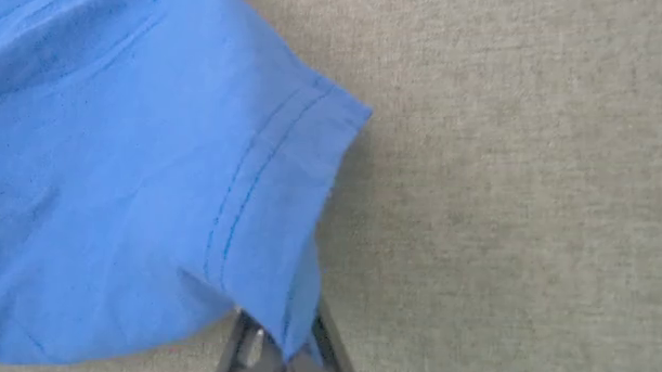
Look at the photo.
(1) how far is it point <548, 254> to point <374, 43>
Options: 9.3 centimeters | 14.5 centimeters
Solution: 9.3 centimeters
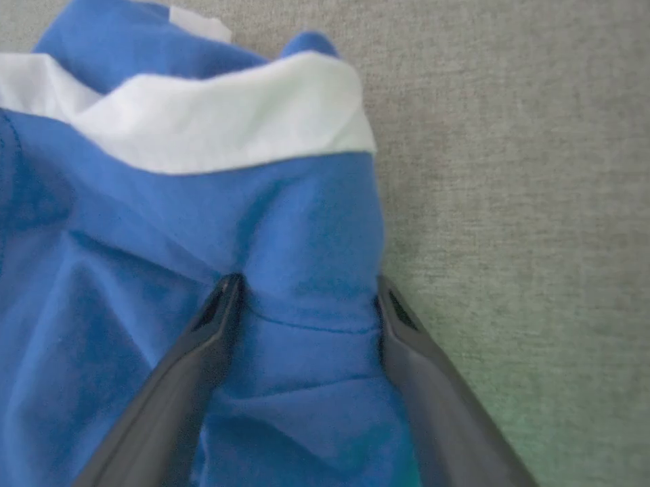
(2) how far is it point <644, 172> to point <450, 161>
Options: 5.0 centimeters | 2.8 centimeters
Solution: 5.0 centimeters
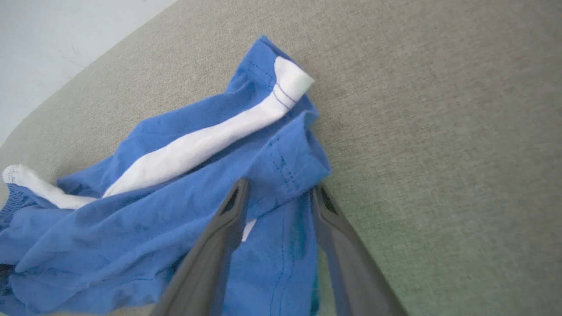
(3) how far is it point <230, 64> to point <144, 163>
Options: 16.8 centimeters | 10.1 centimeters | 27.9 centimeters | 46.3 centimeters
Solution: 10.1 centimeters
